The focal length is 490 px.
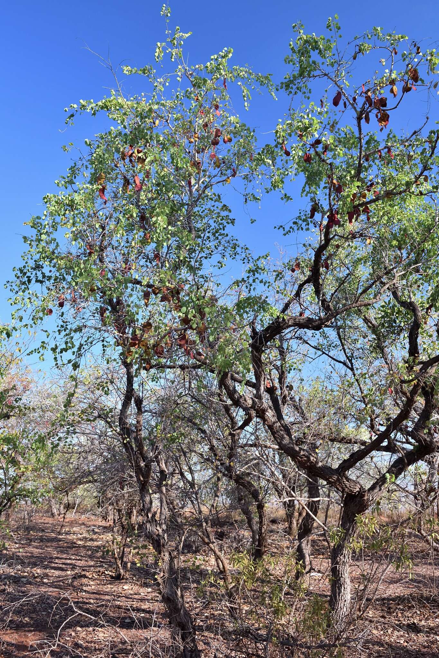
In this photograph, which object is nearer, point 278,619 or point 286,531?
point 278,619

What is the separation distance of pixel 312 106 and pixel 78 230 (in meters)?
3.81

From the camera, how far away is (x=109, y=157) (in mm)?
7379

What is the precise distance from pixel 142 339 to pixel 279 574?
398 cm

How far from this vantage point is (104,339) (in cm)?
755

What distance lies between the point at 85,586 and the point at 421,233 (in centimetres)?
1124

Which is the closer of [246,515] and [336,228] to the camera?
[336,228]

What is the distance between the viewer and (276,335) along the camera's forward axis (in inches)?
314

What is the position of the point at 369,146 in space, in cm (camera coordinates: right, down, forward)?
(257, -314, 847)

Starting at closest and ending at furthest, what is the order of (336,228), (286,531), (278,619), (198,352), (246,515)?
(278,619), (198,352), (336,228), (246,515), (286,531)

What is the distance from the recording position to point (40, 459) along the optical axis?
26.1 ft

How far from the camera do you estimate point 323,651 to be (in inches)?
215

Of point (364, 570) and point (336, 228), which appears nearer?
point (364, 570)

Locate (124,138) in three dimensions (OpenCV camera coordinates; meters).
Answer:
(-1.47, -2.96, 7.65)

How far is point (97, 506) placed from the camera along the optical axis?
14164 millimetres

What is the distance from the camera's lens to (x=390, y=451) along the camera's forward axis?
8617 millimetres

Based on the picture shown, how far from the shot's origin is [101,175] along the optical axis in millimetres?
7297

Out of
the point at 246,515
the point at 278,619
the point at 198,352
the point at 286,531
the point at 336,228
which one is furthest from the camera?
the point at 286,531

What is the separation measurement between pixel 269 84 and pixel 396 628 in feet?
30.9

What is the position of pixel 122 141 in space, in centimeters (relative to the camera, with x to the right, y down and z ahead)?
(-153, -294, 772)

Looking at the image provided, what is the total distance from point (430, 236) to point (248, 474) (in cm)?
586

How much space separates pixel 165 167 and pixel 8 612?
973 cm

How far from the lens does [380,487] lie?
821cm
